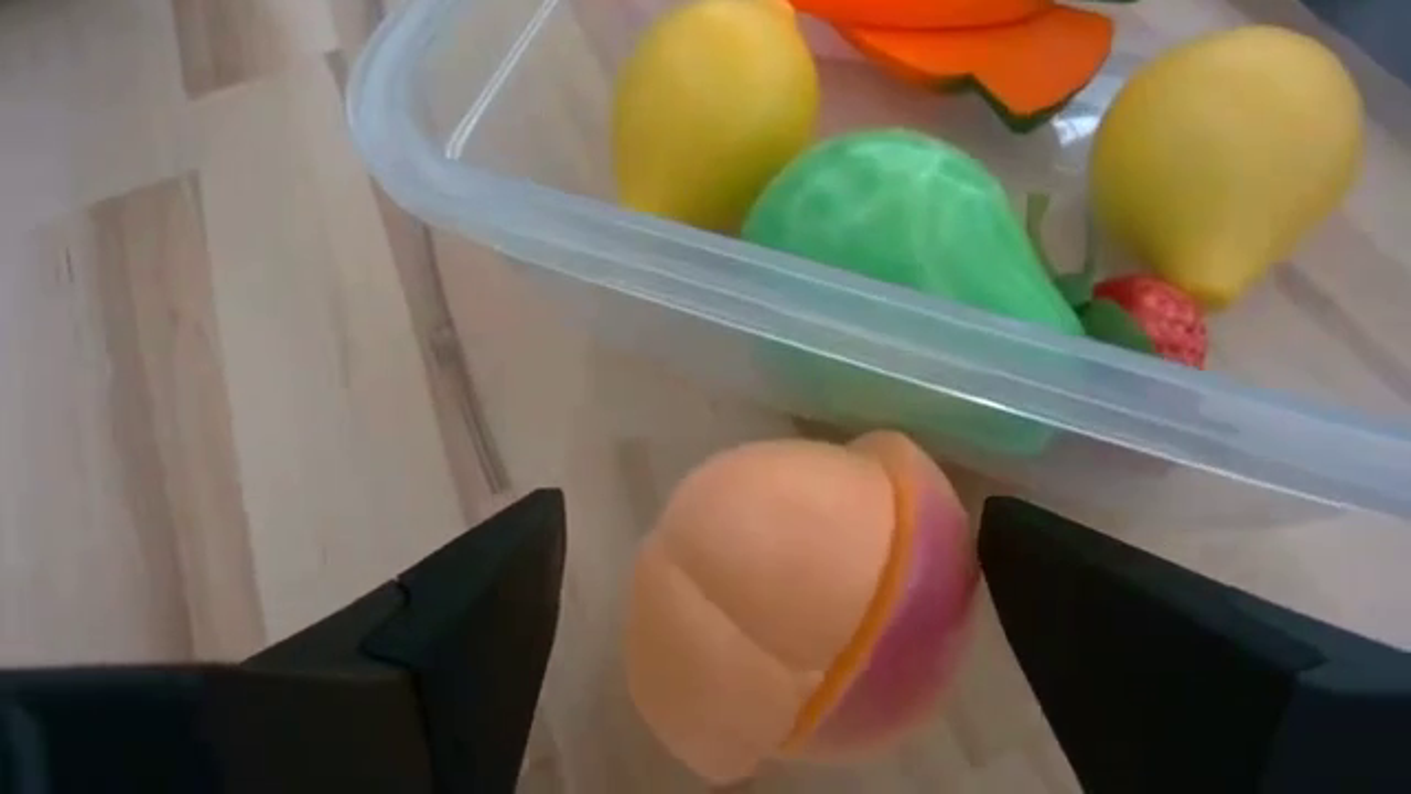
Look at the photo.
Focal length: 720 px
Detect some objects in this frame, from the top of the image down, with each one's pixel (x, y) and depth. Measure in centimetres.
1. orange toy carrot: [1028, 69], 16.6 cm
2. yellow toy lemon: [715, 98], 14.4 cm
3. clear plastic container: [486, 120], 19.8 cm
4. yellow toy pear: [1211, 164], 13.1 cm
5. green toy vegetable: [907, 208], 11.3 cm
6. red toy strawberry: [1145, 314], 12.6 cm
7. toy peach: [792, 598], 8.8 cm

